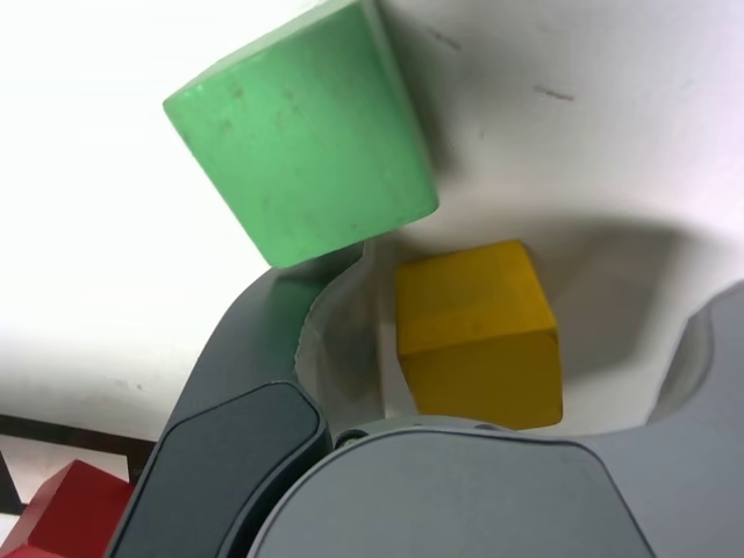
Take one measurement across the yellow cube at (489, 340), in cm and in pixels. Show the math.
Real size ≈ 3.8 cm
Edge pixels: (400, 358), (555, 327)
Size in pixels = √((555 - 400)² + (358 - 327)²) = 158 px
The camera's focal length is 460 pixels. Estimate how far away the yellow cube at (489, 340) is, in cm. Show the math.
Depth = focal length × real size / size in pixels = 460 × 3.8 / 158 = 11.1 cm
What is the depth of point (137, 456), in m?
0.223
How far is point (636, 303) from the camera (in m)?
0.154
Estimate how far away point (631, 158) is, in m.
0.124
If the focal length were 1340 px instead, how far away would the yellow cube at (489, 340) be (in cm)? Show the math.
Depth = focal length × real size / size in pixels = 1340 × 3.8 / 158 = 32.2 cm
